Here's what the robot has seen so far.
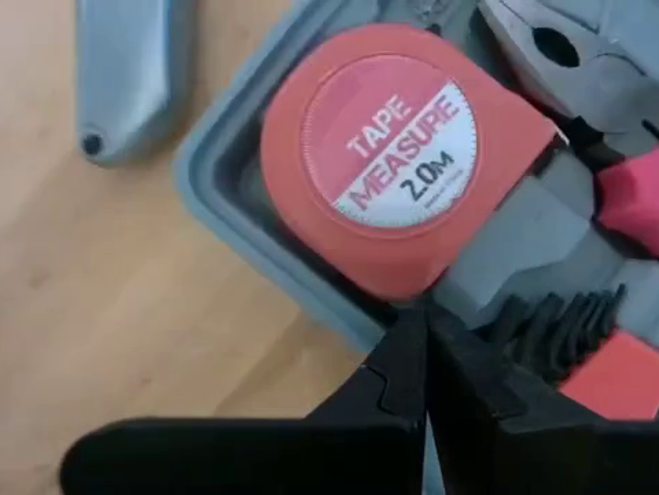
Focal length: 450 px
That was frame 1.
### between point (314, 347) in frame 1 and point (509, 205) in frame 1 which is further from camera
point (314, 347) in frame 1

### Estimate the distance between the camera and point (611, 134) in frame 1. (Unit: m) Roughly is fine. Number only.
0.11

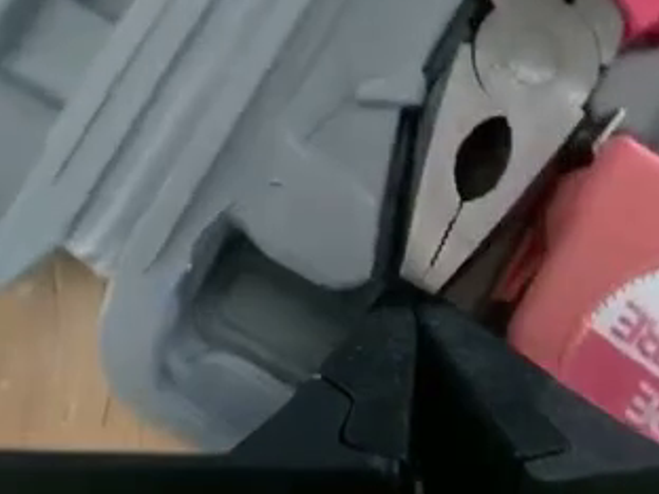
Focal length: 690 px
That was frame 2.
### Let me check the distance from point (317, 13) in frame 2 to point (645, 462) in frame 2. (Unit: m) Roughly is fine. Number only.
0.07

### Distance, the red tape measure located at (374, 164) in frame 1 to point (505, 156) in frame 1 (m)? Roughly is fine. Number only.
0.03

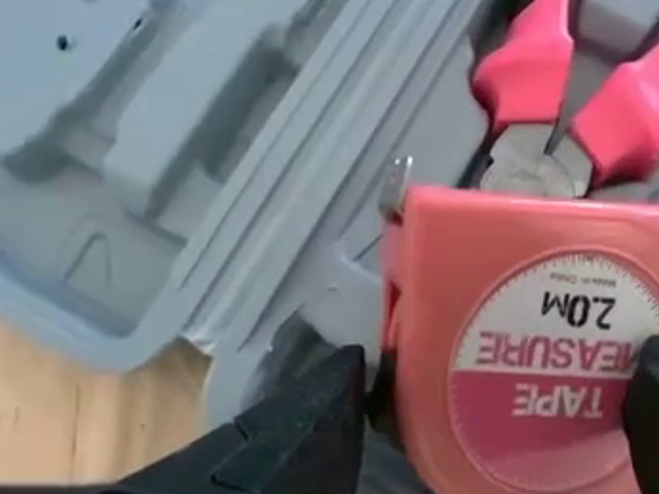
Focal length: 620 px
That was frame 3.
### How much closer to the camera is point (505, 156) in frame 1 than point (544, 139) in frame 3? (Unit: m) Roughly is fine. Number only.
0.02

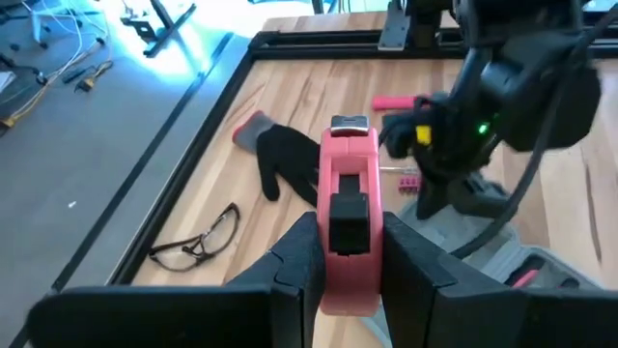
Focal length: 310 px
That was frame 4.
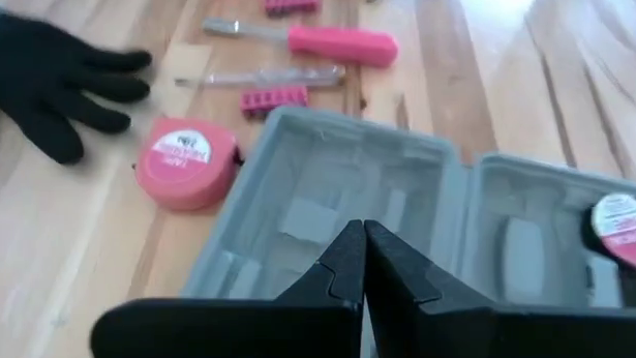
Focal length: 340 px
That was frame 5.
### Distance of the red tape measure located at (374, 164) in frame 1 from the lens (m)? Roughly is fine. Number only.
0.10

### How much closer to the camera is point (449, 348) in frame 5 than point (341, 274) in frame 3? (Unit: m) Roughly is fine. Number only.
0.08

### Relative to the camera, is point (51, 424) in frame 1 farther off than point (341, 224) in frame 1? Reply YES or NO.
YES.

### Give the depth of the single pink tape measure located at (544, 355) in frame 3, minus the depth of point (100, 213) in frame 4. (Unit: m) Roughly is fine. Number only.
-1.65

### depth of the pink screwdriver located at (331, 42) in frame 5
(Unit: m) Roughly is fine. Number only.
0.27

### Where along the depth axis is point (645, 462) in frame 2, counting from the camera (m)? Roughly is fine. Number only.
0.06

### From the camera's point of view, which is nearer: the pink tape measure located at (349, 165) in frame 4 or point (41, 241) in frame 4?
pink tape measure located at (349, 165) in frame 4

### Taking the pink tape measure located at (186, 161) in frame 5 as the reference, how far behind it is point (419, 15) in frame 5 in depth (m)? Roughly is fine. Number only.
0.10

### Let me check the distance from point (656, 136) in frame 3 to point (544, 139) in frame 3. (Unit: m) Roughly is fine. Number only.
0.02

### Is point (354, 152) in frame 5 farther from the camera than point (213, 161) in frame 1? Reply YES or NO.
YES.

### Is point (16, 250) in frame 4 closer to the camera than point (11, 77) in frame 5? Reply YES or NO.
NO.

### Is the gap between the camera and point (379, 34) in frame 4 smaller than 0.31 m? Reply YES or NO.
NO.

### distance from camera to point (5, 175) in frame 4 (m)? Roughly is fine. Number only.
2.11

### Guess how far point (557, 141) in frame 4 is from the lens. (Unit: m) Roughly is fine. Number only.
0.23

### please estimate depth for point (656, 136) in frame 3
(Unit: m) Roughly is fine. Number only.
0.12

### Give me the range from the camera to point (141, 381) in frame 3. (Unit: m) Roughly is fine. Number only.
0.14

